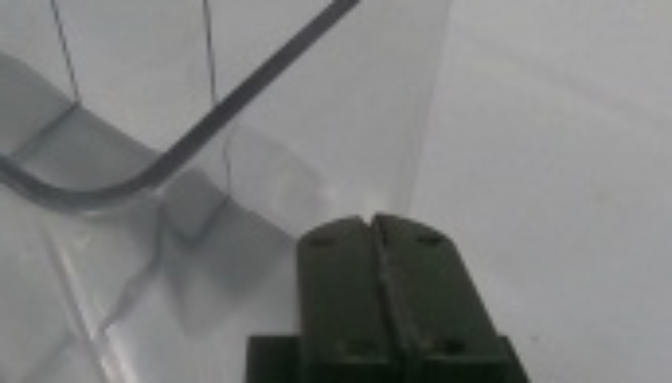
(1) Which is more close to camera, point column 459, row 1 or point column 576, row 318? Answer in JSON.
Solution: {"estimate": "point column 576, row 318"}
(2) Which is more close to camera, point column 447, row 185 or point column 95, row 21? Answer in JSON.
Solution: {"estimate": "point column 447, row 185"}
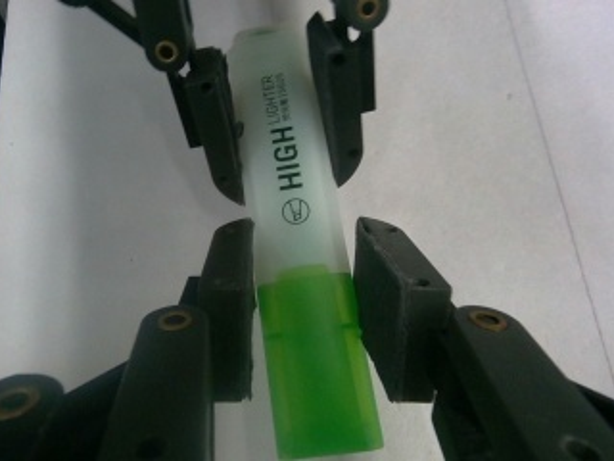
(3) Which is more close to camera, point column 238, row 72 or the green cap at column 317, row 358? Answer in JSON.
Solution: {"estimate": "green cap at column 317, row 358"}
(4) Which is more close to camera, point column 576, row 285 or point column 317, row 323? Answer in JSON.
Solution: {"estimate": "point column 317, row 323"}
